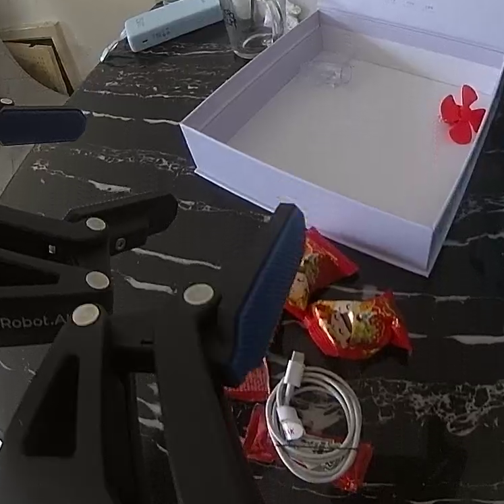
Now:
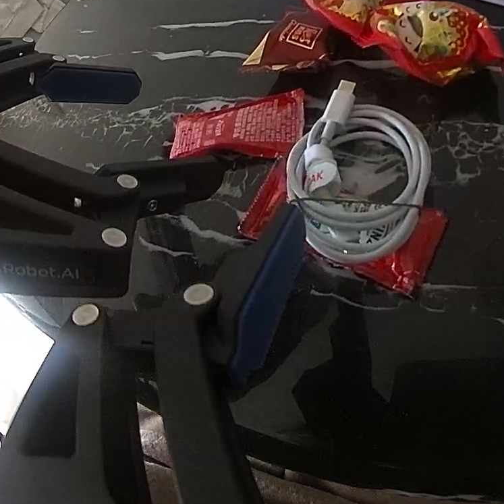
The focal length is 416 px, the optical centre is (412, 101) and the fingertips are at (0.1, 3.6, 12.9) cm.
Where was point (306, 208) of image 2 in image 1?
[286, 450]
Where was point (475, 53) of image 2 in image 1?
[389, 340]
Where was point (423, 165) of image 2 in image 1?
[356, 418]
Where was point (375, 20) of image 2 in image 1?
[316, 313]
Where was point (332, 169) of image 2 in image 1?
[299, 428]
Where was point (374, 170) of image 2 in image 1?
[323, 413]
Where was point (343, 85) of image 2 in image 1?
[296, 356]
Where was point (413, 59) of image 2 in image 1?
[346, 348]
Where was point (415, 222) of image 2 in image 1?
[355, 457]
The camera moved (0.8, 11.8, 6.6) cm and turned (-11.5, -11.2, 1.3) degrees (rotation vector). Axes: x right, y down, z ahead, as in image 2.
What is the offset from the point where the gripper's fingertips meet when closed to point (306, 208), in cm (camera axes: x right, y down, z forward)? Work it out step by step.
In image 1: (286, 450)
Lens distortion: too large to triangulate
Depth ≈ 13.7 cm
Right of the camera ≈ -3.7 cm
Down from the camera ≈ 3.7 cm
Offset = (right, down, depth) - fingertips = (-3.7, 3.7, 13.7) - (0.1, 3.6, 12.9) = (-3.8, 0.1, 0.8) cm
Would the fingertips close on that exact spot? maybe
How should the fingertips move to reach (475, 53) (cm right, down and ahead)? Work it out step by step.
In image 1: (389, 340)
Lens distortion: too large to triangulate
Depth ≈ 17.8 cm
Right of the camera = (x - centre x) * depth / focal length = (475 - 412) * 17.8 / 416 = 2.7 cm
Down from the camera = (y - centre y) * depth / focal length = (53 - 101) * 17.8 / 416 = -2.1 cm
Offset = (right, down, depth) - fingertips = (2.7, -2.1, 17.8) - (0.1, 3.6, 12.9) = (2.6, -5.7, 4.9) cm
Would the fingertips close on that exact spot? no
